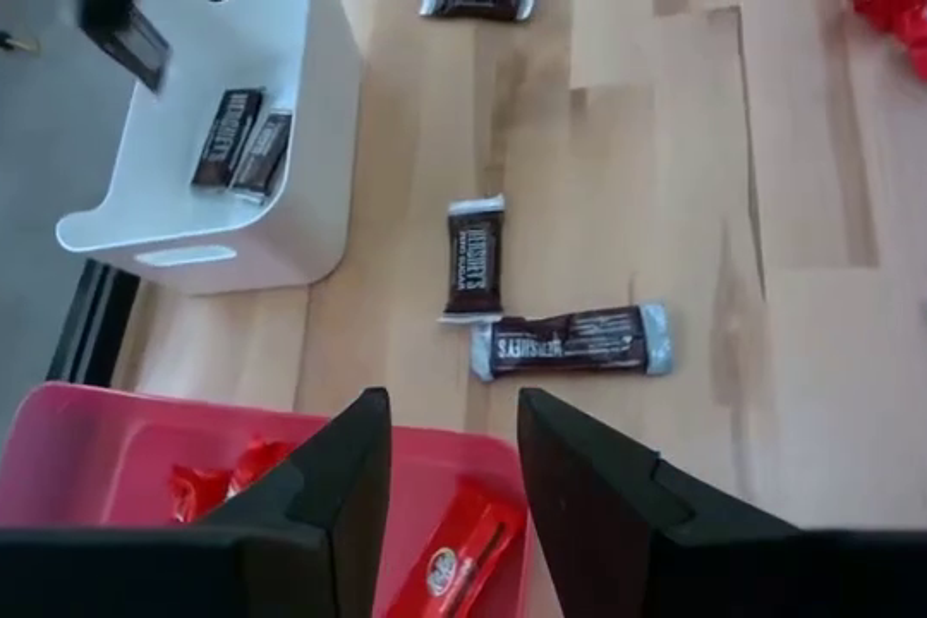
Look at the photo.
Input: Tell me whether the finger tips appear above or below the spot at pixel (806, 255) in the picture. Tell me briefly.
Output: In the picture, the finger tips are below the spot at pixel (806, 255).
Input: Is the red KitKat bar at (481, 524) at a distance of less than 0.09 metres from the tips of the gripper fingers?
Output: no
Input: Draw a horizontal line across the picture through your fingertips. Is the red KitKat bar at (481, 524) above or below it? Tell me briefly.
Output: In the picture, the red KitKat bar at (481, 524) is below the fingertips.
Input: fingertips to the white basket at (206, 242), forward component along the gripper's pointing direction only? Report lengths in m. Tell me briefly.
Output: About 0.162 metres.
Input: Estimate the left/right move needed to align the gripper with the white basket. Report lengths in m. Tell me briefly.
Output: Approximately 0.105 metres left.
